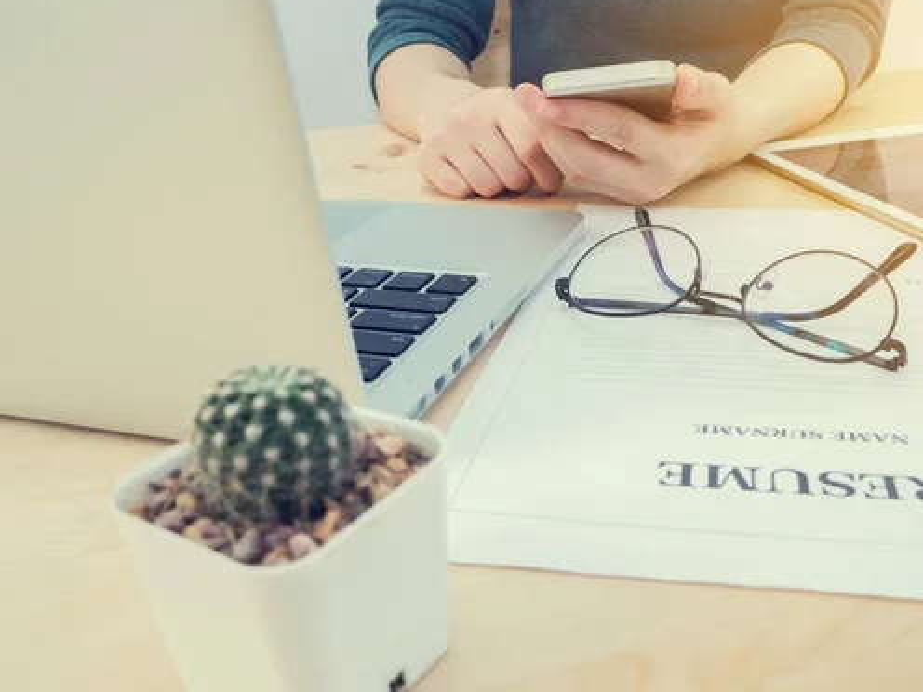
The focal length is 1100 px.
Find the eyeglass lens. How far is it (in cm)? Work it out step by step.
Position in the image: (821, 306)
Edge pixels: (745, 296), (896, 315)
Size in the image = √((896 - 745)² + (315 - 296)²) = 152 px
Physical size ≈ 5.6 cm
Distance = focal length · physical size / size in the image = 1100 · 5.6 / 152 = 40.5 cm
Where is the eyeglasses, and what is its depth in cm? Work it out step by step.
Position in the image: (767, 302)
Edge pixels: (574, 265), (897, 317)
Size in the image = √((897 - 574)² + (317 - 265)²) = 327 px
Physical size ≈ 12.5 cm
Distance = focal length · physical size / size in the image = 1100 · 12.5 / 327 = 42.0 cm
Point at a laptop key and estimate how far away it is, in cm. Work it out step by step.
Position in the image: (402, 302)
Edge pixels: (354, 298), (453, 304)
Size in the image = √((453 - 354)² + (304 - 298)²) = 99 px
Physical size ≈ 3.4 cm
Distance = focal length · physical size / size in the image = 1100 · 3.4 / 99 = 37.8 cm
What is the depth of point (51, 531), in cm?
31.2
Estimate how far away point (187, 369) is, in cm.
32.0
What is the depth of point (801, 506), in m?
0.301
